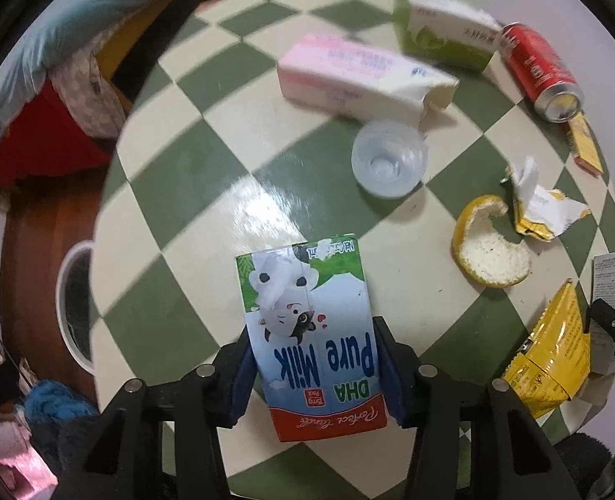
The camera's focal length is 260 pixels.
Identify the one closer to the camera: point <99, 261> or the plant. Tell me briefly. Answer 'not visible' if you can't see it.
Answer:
not visible
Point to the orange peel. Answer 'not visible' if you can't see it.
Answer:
<488, 251>
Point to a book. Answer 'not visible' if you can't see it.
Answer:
not visible
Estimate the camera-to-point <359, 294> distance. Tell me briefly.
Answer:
Looks like 94 mm.
